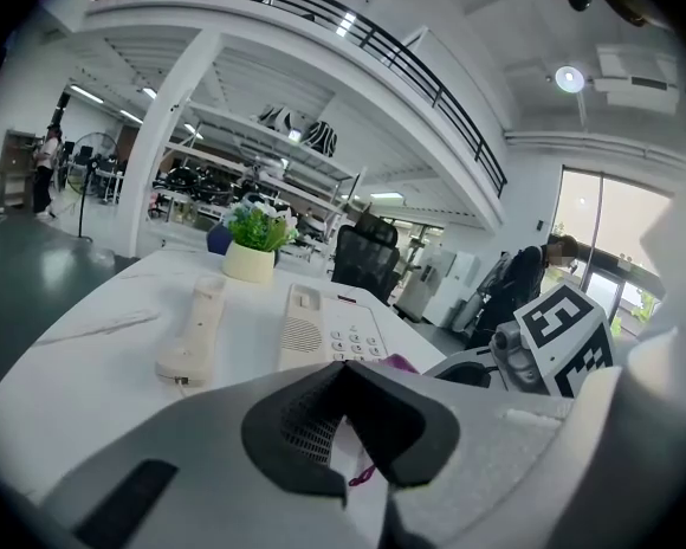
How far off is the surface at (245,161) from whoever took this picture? 480 centimetres.
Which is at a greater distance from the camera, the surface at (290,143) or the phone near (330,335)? The surface at (290,143).
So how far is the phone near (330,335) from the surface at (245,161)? 670 centimetres.
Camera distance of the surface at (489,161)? 253 centimetres.
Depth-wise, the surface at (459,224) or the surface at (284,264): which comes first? The surface at (284,264).
